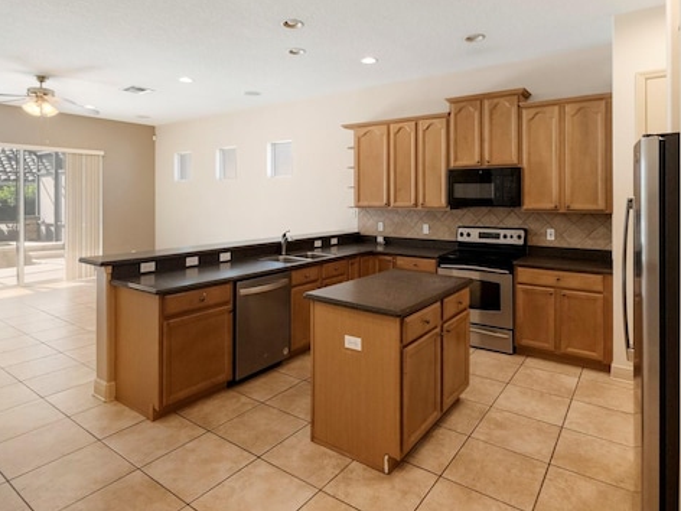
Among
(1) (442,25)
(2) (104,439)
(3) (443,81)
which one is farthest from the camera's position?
(3) (443,81)

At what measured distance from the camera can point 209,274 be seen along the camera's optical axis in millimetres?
3408

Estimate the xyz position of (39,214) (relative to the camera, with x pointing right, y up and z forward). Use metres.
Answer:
(-5.12, 0.72, 7.18)

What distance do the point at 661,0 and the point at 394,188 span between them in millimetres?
2887

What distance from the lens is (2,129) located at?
6443 millimetres

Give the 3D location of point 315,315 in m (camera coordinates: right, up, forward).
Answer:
(-0.16, -0.35, 2.64)

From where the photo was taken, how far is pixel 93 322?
17.4 ft

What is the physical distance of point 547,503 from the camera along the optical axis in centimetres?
223

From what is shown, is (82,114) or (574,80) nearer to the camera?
(574,80)

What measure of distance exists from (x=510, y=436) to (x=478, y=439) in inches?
8.4

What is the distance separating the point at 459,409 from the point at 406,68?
12.0 ft

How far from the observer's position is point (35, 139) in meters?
6.80

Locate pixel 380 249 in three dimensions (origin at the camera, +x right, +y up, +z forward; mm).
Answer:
(477, 99, 5169)

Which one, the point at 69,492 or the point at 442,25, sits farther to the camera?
the point at 442,25

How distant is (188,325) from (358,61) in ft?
10.7

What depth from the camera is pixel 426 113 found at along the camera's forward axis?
524 centimetres

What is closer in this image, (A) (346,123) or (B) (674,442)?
(B) (674,442)

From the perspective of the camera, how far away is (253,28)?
3604 mm

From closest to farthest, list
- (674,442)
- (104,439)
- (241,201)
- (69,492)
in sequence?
(674,442) < (69,492) < (104,439) < (241,201)

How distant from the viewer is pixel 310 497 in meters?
2.26

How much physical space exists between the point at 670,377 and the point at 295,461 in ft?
6.23

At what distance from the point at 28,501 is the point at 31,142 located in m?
6.48

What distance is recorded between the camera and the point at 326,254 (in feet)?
15.5
